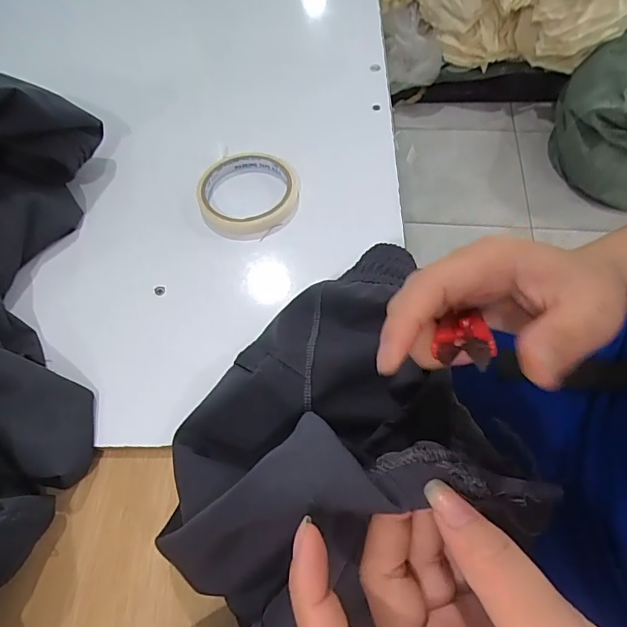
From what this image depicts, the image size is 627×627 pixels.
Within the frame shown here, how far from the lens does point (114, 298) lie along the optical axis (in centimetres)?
39.6

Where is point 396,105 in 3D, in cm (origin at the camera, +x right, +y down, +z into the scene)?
(27.9, -70.2, 154.6)

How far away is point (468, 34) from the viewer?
4.583 feet

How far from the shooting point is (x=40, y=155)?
1.328 ft

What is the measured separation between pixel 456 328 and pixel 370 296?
8.9cm

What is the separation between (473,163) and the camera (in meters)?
1.483

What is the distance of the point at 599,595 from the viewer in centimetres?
28.4

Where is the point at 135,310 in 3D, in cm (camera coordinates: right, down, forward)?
(-15.1, -0.2, 38.8)

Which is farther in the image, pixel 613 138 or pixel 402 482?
pixel 613 138

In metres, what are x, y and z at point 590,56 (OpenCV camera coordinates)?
(0.833, -0.775, 1.382)

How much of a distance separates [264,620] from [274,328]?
0.170 m

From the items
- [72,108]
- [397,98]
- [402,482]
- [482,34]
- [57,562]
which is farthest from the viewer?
[397,98]

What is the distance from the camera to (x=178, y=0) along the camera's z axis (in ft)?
3.232

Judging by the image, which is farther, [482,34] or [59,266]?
[482,34]

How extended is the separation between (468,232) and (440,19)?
0.652m

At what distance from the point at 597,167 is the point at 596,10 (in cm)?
40.0

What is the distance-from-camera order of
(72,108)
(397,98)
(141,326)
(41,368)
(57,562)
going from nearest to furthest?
(57,562)
(41,368)
(141,326)
(72,108)
(397,98)

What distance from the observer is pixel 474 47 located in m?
1.415

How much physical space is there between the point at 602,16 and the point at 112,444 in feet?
5.152

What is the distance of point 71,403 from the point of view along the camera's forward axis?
34.3 centimetres

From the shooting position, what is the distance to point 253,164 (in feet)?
1.484

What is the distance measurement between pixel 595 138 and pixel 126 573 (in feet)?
4.702

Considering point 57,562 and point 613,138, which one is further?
point 613,138
